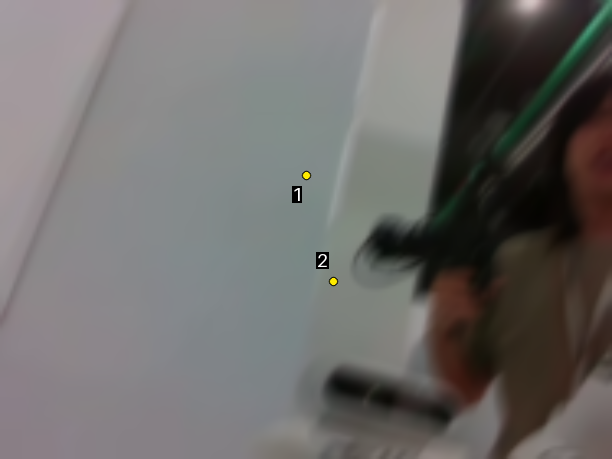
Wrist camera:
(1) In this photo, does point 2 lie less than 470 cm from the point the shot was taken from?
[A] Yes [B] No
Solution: [A] Yes
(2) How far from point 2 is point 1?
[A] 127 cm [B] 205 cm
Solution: [A] 127 cm
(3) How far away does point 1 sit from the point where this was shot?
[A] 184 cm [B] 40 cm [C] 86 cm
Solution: [C] 86 cm
